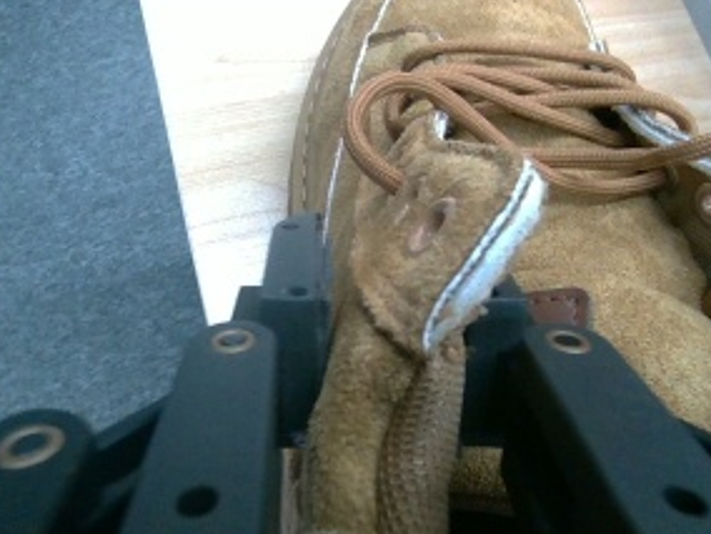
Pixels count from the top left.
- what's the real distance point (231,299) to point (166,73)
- ~105 millimeters
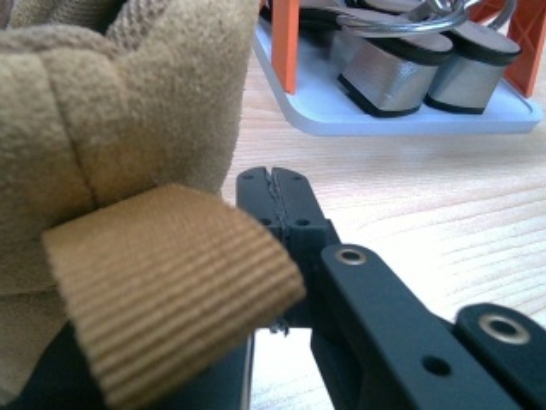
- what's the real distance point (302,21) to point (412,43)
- ~107 millimeters
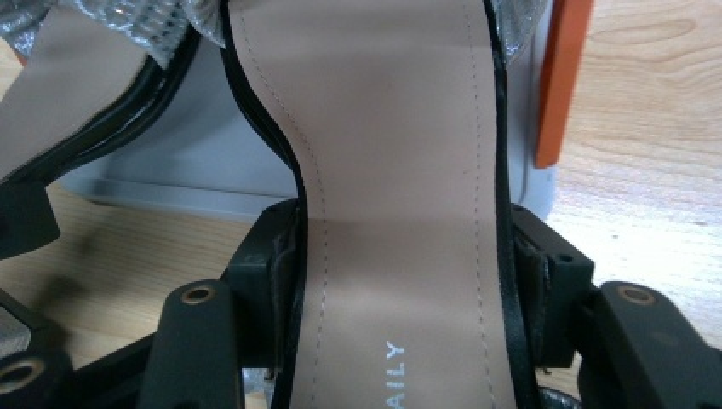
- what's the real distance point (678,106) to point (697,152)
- ~19 millimeters
